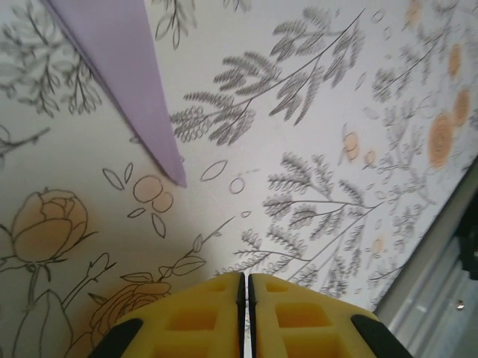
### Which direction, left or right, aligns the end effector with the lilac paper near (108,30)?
left

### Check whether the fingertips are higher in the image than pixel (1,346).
yes

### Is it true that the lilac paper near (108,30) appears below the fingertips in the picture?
no

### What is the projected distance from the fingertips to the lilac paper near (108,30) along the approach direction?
1.5 centimeters

